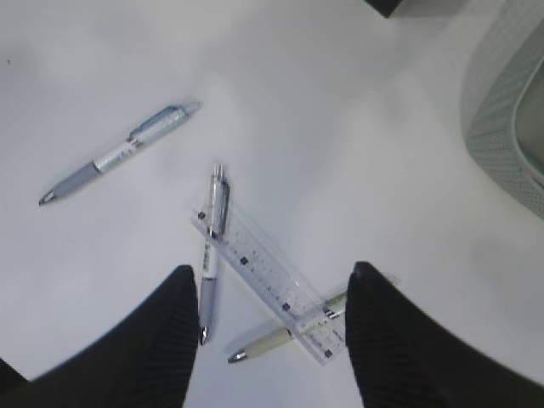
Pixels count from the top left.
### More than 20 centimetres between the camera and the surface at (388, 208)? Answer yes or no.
Yes

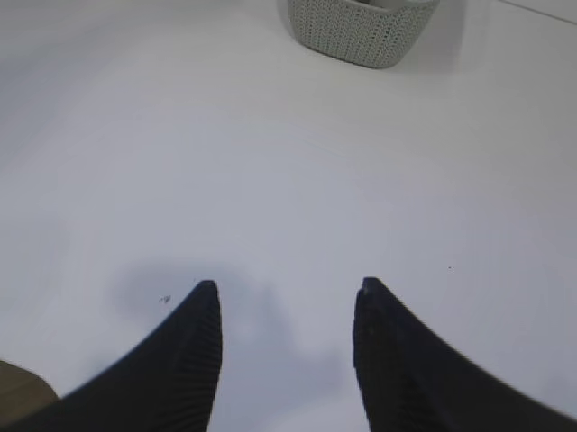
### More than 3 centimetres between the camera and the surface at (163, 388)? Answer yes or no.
Yes

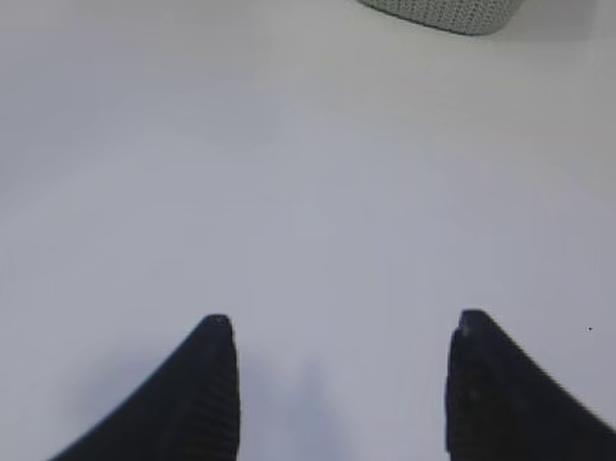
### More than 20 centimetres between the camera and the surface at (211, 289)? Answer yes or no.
Yes

